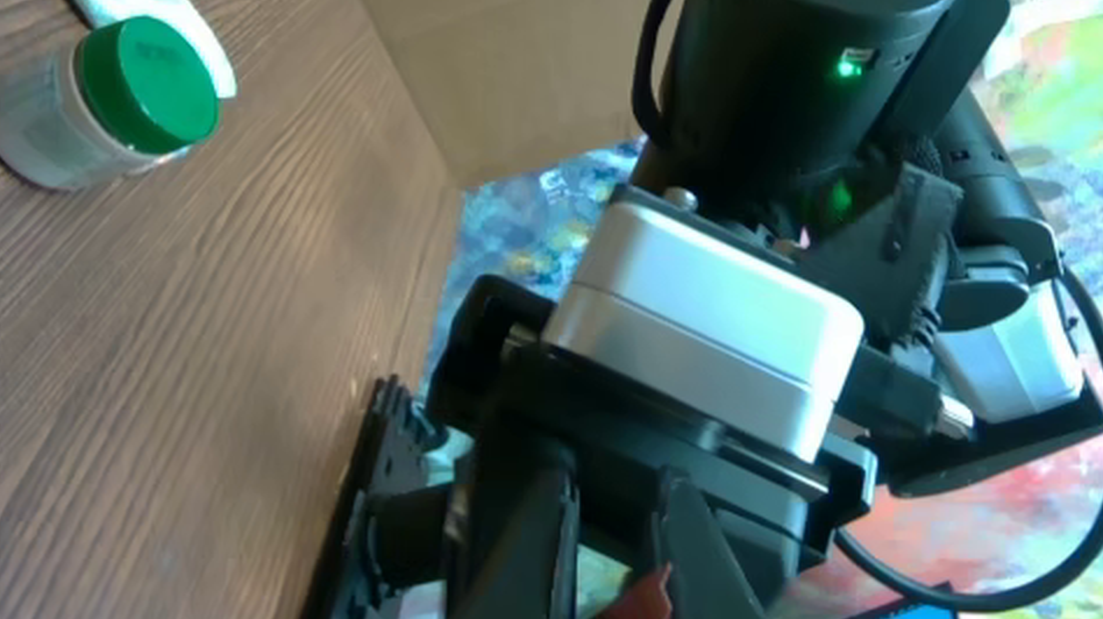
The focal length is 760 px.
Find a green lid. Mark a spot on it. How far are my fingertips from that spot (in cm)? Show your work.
Where the fingertips would meet: at (590, 502), depth ≈ 9.5 cm
Green lid: at (143, 73), depth ≈ 35.3 cm
Forward = object depth - fingertip depth = 35.3 - 9.5 = 25.8 cm
Right of the fingertips ≈ -21.4 cm
Down from the fingertips ≈ -11.0 cm
Total distance = √(forward² + right² + down²) = √(25.8² + (-21.4)² + (-11.0)²) = 35.3 cm
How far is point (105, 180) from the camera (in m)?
0.385
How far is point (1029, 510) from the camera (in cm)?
113.7
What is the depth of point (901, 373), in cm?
11.2
